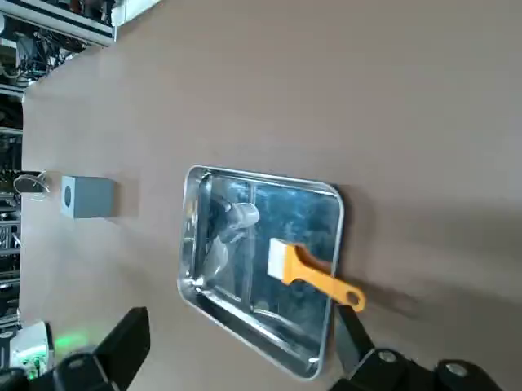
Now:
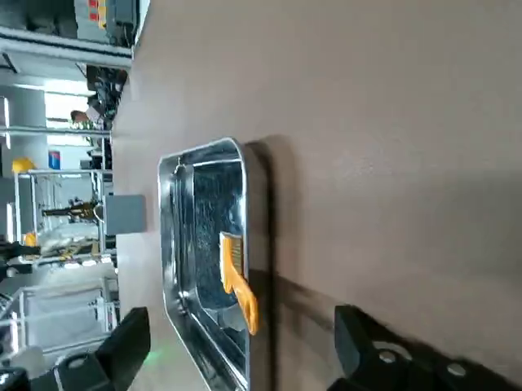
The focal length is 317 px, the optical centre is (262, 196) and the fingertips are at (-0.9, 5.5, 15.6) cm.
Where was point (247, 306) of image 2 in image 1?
[349, 294]
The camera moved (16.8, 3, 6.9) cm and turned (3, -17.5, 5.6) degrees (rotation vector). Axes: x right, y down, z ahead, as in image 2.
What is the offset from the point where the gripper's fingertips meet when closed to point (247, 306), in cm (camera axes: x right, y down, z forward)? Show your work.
Match in image 1: (349, 294)
Lens distortion: small
Corrected for the turn = (349, 294) rotated by (-3, 17.5, -5.6) degrees = (482, 314)
Disparity in x = 482 - 247 = 235 px
Pixels from centre = 482 - 262 = 220 px
Depth = (focal length * move right - pixels from centre * move ahead) / disparity = (317 * 16.8 - 220 * 6.9) / 235 = (5325.6 - 1518) / 235 = 3807.6 / 235 = 16.2 cm
Right of the camera = (x - centre x) * depth / focal length = (247 - 262) * 16.2 / 317 = -0.8 cm
Down from the camera = (y - centre y) * depth / focal length = (306 - 196) * 16.2 / 317 = 5.6 cm
From the fingertips = (right, down, depth) - fingertips = (-0.8, 5.6, 16.2) - (-0.9, 5.5, 15.6) = (0.1, 0.1, 0.6) cm
Would the fingertips close on that exact spot? maybe
